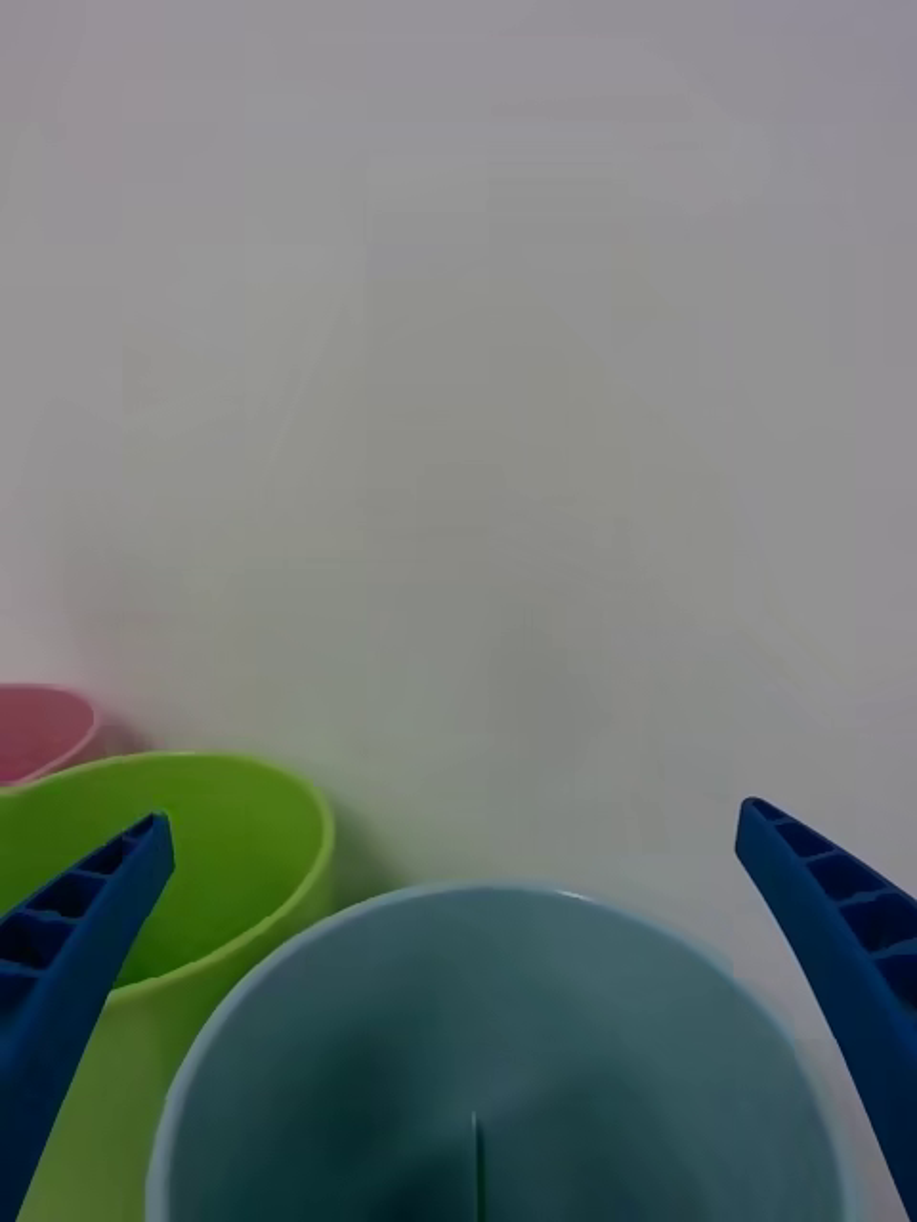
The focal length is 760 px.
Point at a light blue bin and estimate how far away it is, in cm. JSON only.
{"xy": [430, 1054], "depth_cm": 26.9}
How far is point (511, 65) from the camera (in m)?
0.241
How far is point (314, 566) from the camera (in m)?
0.336
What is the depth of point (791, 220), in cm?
20.8
